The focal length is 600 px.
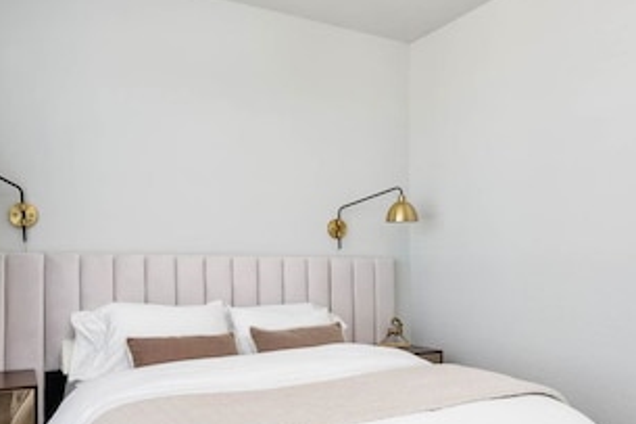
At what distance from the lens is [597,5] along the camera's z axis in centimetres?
310

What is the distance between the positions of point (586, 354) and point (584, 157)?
1.02 metres

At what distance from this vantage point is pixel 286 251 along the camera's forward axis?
3919 mm

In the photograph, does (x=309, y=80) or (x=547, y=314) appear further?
(x=309, y=80)

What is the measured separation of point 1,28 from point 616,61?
3123 mm

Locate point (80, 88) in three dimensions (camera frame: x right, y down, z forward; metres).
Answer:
(-1.29, -0.65, 3.42)

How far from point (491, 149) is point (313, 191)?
3.85 ft

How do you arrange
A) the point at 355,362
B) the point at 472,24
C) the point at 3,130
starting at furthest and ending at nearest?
1. the point at 472,24
2. the point at 3,130
3. the point at 355,362

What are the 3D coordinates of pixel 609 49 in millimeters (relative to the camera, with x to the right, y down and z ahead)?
(1466, -800, 3027)

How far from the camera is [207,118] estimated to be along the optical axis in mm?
3739

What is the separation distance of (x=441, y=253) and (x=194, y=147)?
5.75ft

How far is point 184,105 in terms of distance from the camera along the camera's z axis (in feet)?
12.1

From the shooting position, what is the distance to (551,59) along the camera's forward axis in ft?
11.0

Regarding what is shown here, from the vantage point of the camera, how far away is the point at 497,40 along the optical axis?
3728 millimetres

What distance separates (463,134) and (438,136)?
10.1 inches

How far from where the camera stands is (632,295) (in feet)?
9.21

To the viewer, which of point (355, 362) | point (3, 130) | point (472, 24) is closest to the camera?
point (355, 362)

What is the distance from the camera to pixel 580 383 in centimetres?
301

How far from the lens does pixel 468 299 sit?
3.80 meters

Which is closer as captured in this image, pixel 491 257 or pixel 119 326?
pixel 119 326

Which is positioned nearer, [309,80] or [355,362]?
[355,362]

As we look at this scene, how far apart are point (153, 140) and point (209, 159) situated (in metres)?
0.34

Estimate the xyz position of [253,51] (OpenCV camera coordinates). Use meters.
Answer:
(-0.40, -0.99, 3.93)
